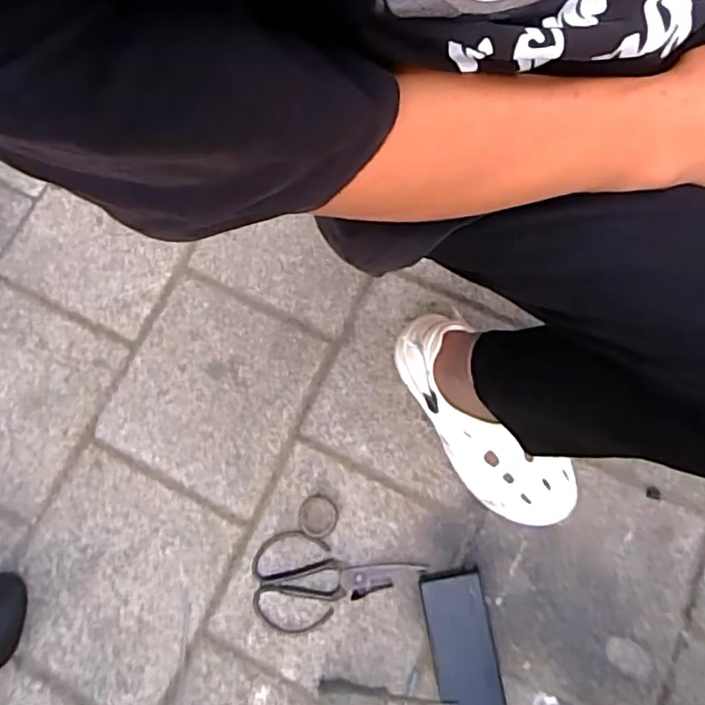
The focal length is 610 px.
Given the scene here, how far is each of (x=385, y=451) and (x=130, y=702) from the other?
40.4cm

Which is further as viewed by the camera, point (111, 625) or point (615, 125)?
point (111, 625)

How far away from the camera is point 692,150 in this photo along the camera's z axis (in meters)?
0.325

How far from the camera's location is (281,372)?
0.843 meters

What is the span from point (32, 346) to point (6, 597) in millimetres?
301

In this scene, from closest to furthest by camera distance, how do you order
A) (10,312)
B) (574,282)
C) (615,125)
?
(615,125) < (574,282) < (10,312)

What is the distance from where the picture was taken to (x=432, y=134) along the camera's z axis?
0.988 ft

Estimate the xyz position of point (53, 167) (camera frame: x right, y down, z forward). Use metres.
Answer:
(-0.128, -0.081, 0.259)

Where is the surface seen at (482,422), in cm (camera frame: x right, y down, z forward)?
(14.3, 6.9, 68.7)

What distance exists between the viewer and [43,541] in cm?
84.2

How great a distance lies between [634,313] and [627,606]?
53.4 centimetres

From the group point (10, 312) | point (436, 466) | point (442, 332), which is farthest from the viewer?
point (10, 312)

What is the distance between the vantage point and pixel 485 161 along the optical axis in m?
0.316

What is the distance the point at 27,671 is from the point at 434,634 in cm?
48.2

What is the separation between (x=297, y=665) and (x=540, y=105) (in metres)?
0.709

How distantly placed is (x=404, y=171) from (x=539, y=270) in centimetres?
12.9

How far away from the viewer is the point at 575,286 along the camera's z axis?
1.224 ft

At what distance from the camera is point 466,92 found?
30.3cm

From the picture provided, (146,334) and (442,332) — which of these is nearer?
(442,332)

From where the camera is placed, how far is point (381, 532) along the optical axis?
80.8cm

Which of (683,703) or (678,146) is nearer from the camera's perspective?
(678,146)

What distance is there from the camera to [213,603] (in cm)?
81.5

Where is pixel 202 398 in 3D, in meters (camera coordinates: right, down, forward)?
(-0.196, 0.051, 0.850)
